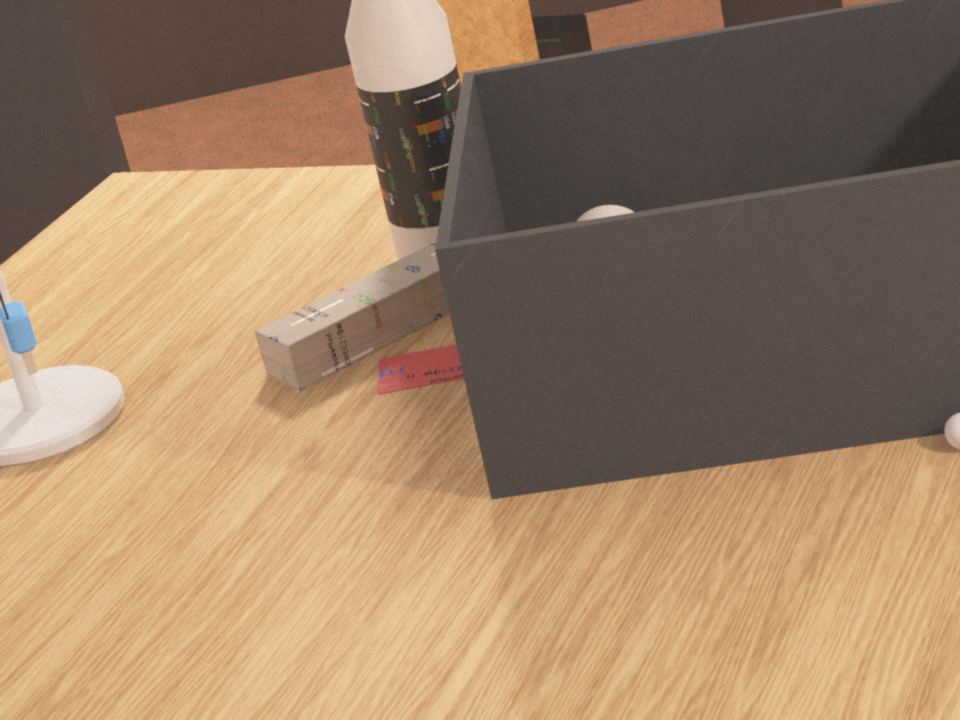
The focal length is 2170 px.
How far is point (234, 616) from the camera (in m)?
1.26
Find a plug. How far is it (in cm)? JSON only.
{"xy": [20, 333], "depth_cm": 134.5}
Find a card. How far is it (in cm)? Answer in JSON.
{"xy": [419, 369], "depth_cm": 150.1}
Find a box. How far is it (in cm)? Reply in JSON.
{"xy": [354, 321], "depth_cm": 152.2}
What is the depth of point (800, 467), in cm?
128.8
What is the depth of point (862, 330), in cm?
126.1
